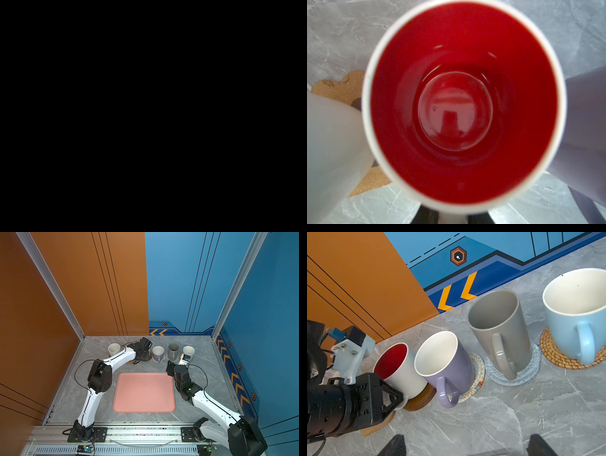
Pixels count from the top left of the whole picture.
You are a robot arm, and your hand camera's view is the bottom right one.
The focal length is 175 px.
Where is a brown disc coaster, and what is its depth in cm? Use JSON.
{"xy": [420, 400], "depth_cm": 35.9}
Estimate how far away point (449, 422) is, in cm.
31.5
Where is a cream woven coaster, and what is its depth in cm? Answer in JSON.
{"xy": [479, 376], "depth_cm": 33.9}
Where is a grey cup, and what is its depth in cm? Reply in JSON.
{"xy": [498, 335], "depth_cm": 23.3}
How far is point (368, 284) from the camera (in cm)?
49.9
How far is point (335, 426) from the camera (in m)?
0.21
